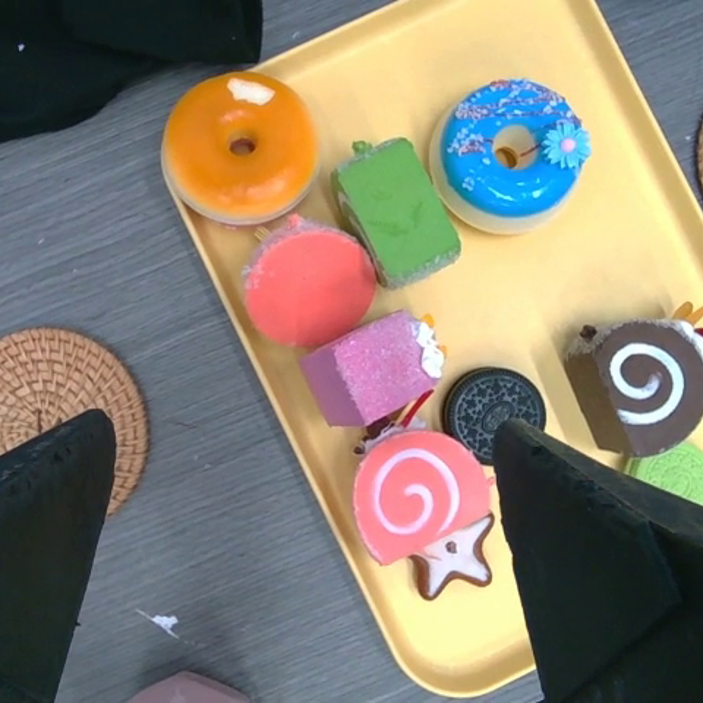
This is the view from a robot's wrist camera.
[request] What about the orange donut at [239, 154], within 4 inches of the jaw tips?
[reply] No.
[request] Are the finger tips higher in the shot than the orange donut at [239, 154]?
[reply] No.
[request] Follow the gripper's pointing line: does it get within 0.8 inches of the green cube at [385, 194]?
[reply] No.
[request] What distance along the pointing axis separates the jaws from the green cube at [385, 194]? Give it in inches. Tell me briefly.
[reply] Estimated 5.2 inches.
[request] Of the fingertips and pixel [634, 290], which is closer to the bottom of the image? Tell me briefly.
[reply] The fingertips are nearer the bottom of the image than pixel [634, 290].
